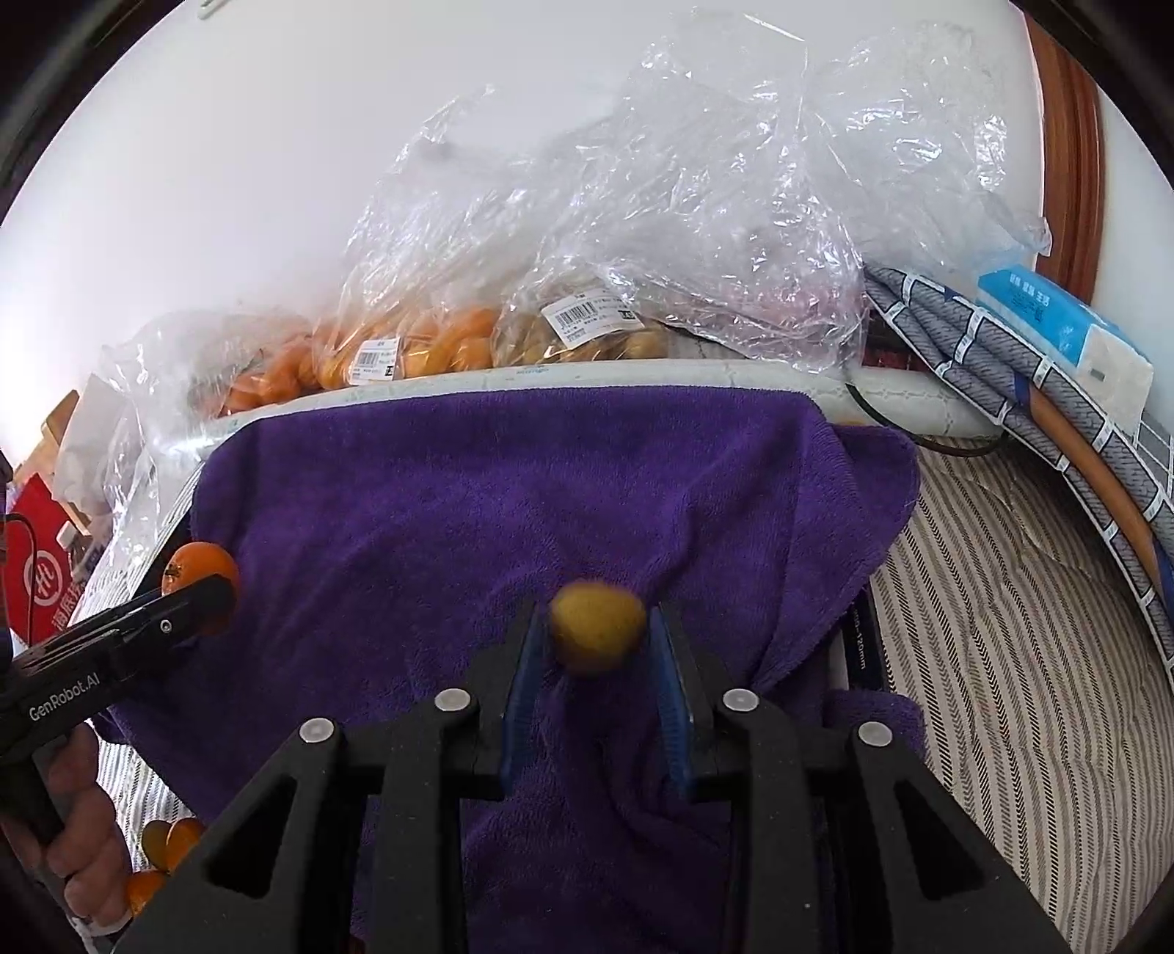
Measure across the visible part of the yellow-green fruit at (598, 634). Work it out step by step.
True size ≈ 2.7 cm
Endpoints: (598, 582), (598, 674)
Apparent size = 674 − 582 = 92 px
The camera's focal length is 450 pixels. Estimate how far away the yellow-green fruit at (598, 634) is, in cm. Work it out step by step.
Distance from the camera = focal length × true size ÷ apparent size = 450 × 2.7 ÷ 92 = 13.2 cm
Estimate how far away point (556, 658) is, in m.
0.130
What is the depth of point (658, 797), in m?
0.102
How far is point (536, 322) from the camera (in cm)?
25.5
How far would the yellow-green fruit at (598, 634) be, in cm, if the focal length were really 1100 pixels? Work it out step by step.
Distance from the camera = focal length × true size ÷ apparent size = 1100 × 2.7 ÷ 92 = 32.3 cm
